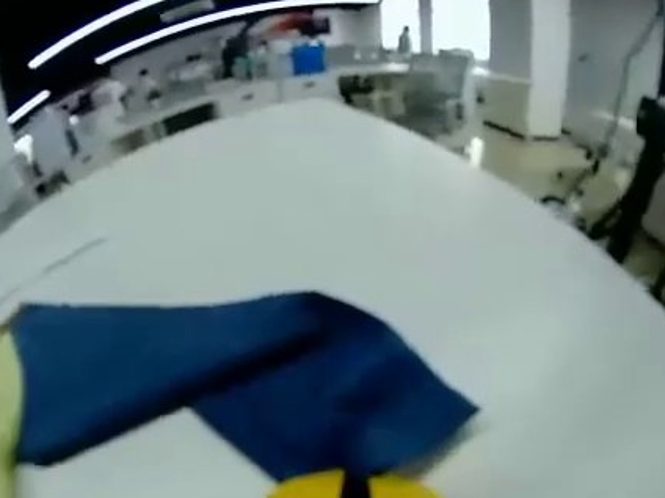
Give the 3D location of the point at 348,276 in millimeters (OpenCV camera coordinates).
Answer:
(11, 18, 212)

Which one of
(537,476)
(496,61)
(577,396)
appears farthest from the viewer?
(496,61)

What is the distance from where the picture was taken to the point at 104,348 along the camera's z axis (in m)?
0.179

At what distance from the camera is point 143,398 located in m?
0.143

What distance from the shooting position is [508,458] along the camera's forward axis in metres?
0.101

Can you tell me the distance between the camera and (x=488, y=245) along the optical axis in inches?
8.76

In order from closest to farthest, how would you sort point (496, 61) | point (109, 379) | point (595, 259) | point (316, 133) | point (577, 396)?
point (577, 396)
point (109, 379)
point (595, 259)
point (316, 133)
point (496, 61)

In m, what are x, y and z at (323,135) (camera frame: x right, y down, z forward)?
(-0.015, -0.188, 0.519)

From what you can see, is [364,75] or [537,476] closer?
[537,476]

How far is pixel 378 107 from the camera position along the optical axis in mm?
2396

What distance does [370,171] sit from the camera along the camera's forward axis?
0.357m

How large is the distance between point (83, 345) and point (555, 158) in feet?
11.662

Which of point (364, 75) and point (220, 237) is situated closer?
point (220, 237)

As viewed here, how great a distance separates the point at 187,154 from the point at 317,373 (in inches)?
23.45

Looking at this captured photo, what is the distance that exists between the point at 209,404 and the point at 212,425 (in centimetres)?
1.2

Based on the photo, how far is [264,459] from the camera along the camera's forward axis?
113mm

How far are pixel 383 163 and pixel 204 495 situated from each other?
35.9 cm

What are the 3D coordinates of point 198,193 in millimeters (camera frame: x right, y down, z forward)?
(-168, -77, 393)

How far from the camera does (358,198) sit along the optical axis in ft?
1.000

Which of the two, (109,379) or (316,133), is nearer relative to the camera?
(109,379)

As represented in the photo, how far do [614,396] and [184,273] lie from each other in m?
0.303

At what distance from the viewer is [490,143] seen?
9.783 ft

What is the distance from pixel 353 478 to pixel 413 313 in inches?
4.00
